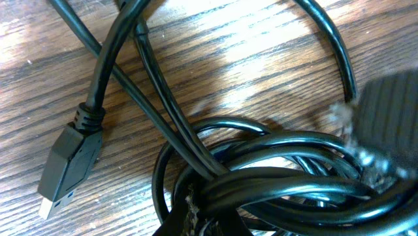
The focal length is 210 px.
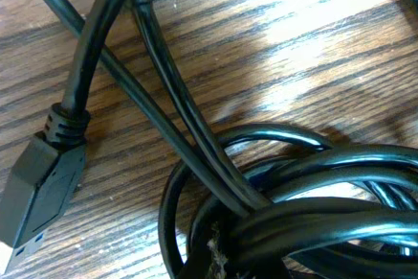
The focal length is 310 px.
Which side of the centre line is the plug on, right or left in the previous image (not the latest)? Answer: left
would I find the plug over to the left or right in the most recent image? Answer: left
